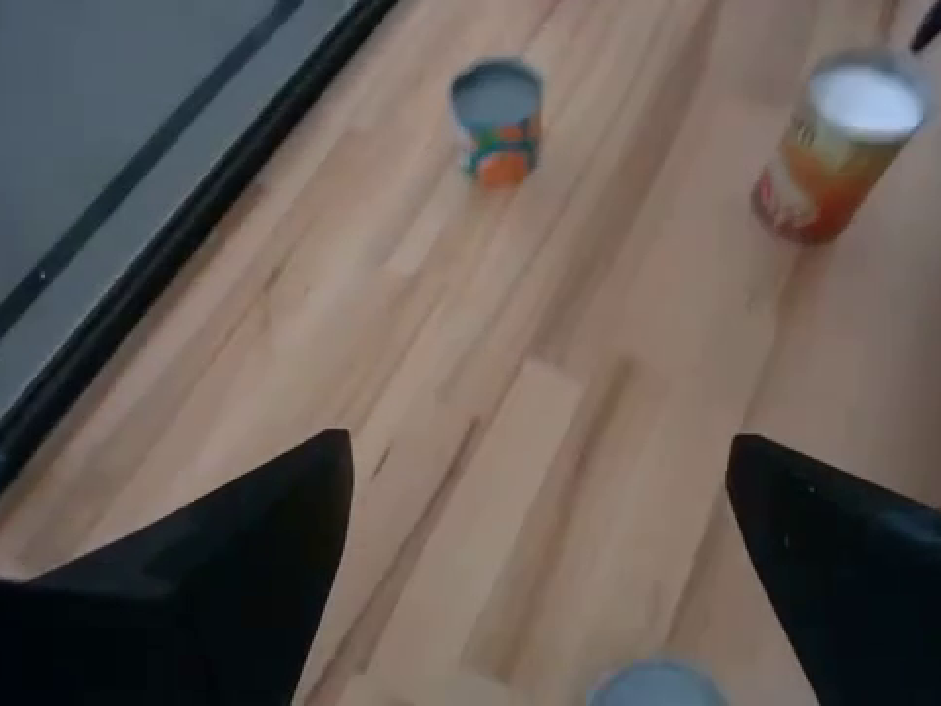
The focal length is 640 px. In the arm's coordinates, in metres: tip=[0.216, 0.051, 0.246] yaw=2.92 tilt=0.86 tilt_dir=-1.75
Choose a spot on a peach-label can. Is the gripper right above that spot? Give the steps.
Peach-label can: at (865, 106)
Spot straight below the gripper: (540, 634)
Gap right in the picture: about 0.189 m
Gap up in the picture: about 0.260 m
Picture right, in the arm's axes = (cos(yaw), sin(yaw)) = (cos(2.92), sin(2.92)) = (-0.976, 0.220)
Picture up, in the arm's axes = (-sin(yaw), cos(yaw)) = (-0.220, -0.976)
Move = gap right * picture right + gap up * picture up = 0.189 * (-0.976, 0.220) + 0.260 * (-0.220, -0.976) = (-0.242, -0.212) m
New position = tip + move = (0.216, 0.051) + (-0.242, -0.212) = (-0.026, -0.161) m
Length of the move = sqrt((-0.242)^2 + (-0.212)^2) = 0.322 m
Lined up (within 0.02 m)? 0.322 >= 0.02, so no
